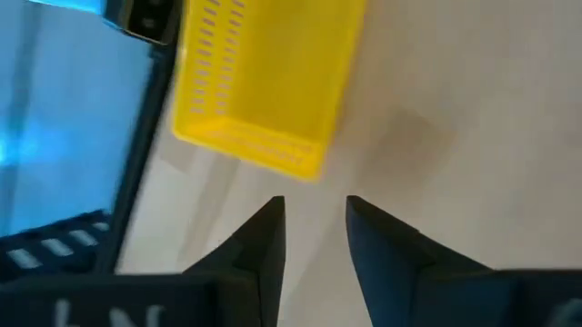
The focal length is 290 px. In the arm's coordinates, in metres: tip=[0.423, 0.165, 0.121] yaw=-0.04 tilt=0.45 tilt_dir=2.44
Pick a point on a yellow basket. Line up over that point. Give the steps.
Yellow basket: at (267, 48)
Spot straight below the gripper: (365, 171)
Gap right in the image ≈ -0.080 m
Gap up in the image ≈ 0.100 m
Image right, in the arm's axes = (cos(yaw), sin(yaw)) = (cos(-0.04), sin(-0.04)) = (0.999, -0.040)
Image up, in the arm's axes = (-sin(yaw), cos(yaw)) = (0.040, 0.999)
Move = gap right × image right + gap up × image up = -0.080 × (0.999, -0.040) + 0.100 × (0.040, 0.999) = (-0.076, 0.103) m
New position = tip + move = (0.423, 0.165) + (-0.076, 0.103) = (0.347, 0.268) m
Distance to move = √((-0.076)² + 0.103²) = 0.128 m
Lined up before moving (within 0.02 m)? 0.128 ≥ 0.02, so no
